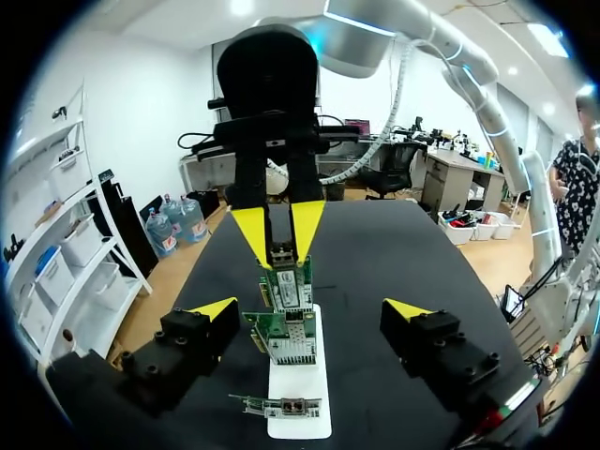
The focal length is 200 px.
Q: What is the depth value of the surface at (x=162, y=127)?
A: roughly 168.6 centimeters
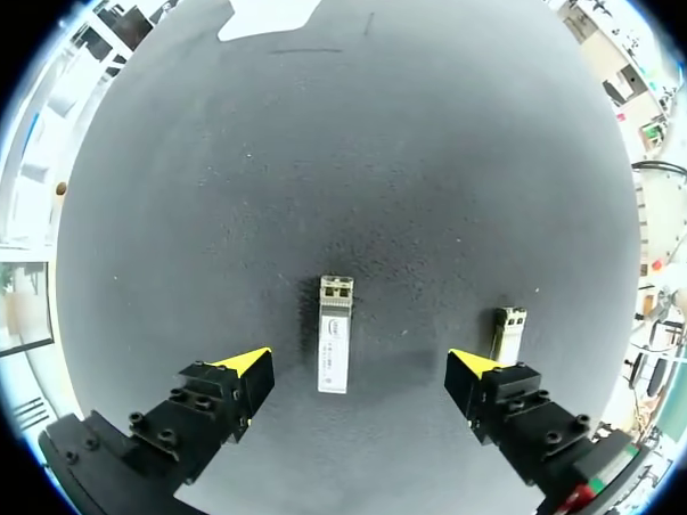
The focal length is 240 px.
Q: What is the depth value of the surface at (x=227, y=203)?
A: roughly 11.6 centimeters
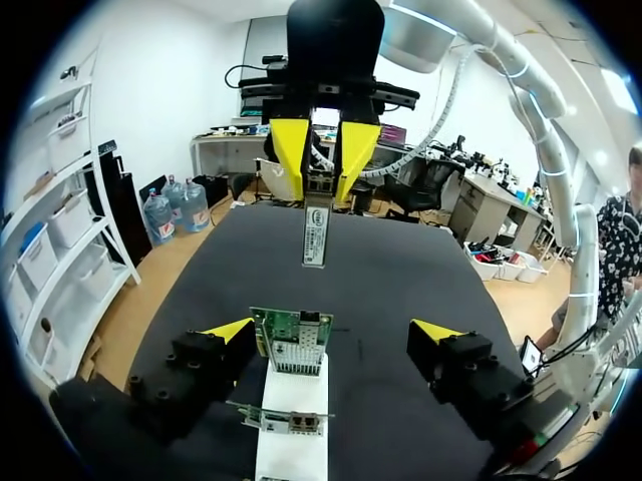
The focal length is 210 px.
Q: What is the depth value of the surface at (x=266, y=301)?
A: roughly 33.2 centimeters
